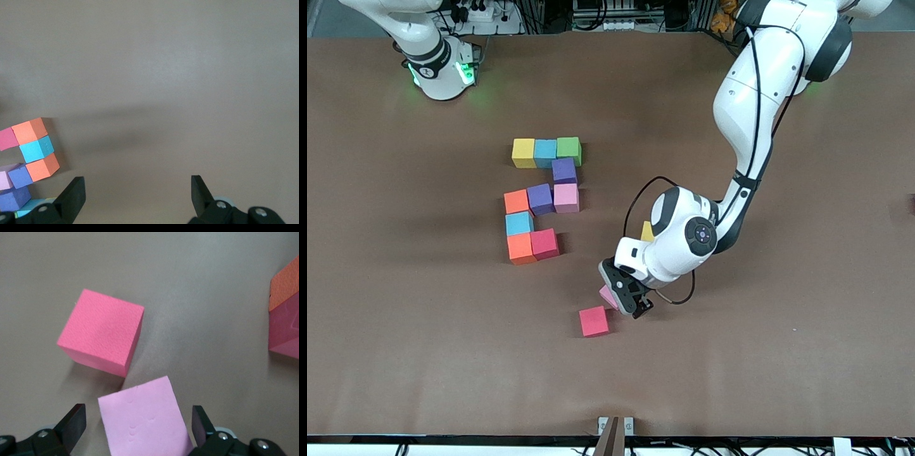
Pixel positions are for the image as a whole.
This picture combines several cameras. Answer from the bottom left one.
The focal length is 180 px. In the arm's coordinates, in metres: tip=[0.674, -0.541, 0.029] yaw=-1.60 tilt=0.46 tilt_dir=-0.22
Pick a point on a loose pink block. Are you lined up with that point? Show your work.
Loose pink block: at (145, 421)
Going straight down, the gripper lands at: (139, 414)
Error right in the picture ≈ 0.003 m
Error up in the picture ≈ -0.005 m
Picture right, in the arm's axes = (cos(yaw), sin(yaw)) = (cos(-1.60), sin(-1.60)) = (-0.029, -1.000)
Picture up, in the arm's axes = (-sin(yaw), cos(yaw)) = (1.000, -0.029)
Move = error right × picture right + error up × picture up = 0.003 × (-0.029, -1.000) + (-0.005) × (1.000, -0.029) = (-0.005, -0.003) m
New position = tip + move = (0.674, -0.541) + (-0.005, -0.003) = (0.669, -0.544) m
Length of the move = √((-0.005)² + (-0.003)²) = 0.006 m
Lined up (within 0.02 m)? 0.006 < 0.02, so yes
